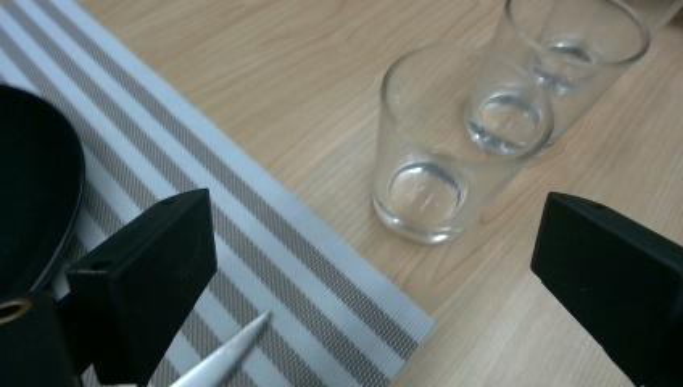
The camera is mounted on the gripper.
(1) More than 30 cm between the camera and the knife @ <224, 355>? (Y/N)
Solution: N
(2) Estimate depth: the point at <285, 173>. Measure in centimetres. No need to be exact.
Solution: From the viewpoint of this photo, the point at <285, 173> is 23 cm away.
(3) Range to the point at <244, 102>, in centimetres? No need to be exact.
Solution: The depth of the point at <244, 102> is 26 cm.
(4) I'd like the distance from the camera to the point at <165, 332>. Measure in centimetres. No need to be exact.
Solution: From the look of it, the point at <165, 332> is 7 cm from the camera.
